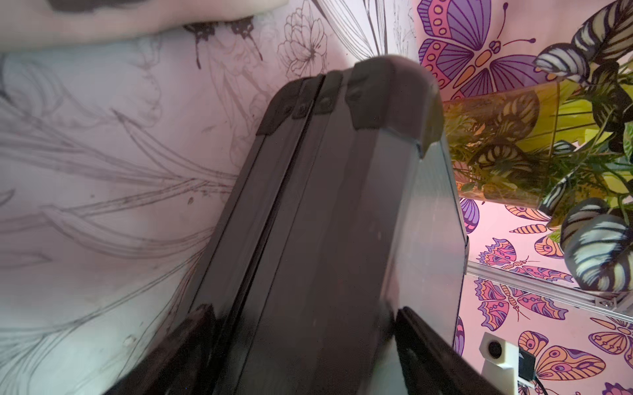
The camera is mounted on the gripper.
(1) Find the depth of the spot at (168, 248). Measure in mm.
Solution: 121mm
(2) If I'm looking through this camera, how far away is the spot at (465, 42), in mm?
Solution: 353mm
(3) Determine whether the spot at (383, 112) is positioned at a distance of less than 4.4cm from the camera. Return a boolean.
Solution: False
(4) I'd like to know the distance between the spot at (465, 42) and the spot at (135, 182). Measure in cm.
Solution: 47.2cm
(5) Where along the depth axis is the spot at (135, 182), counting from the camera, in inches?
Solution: 4.2in
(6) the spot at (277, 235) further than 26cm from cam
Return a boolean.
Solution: False
